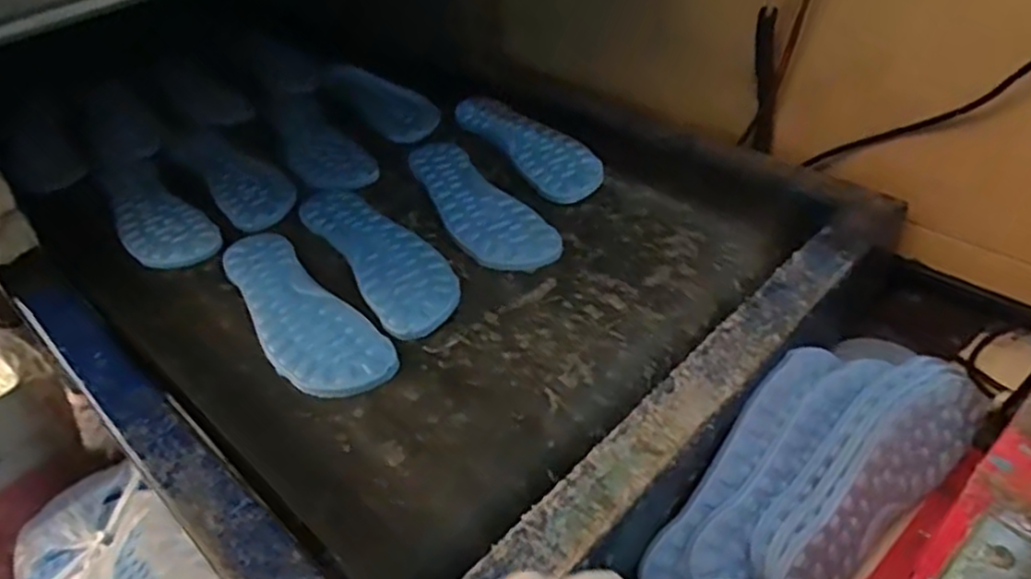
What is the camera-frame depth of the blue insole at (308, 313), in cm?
60.8
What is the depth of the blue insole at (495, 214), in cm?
71.1
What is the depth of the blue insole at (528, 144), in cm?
79.1
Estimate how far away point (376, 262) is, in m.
0.65
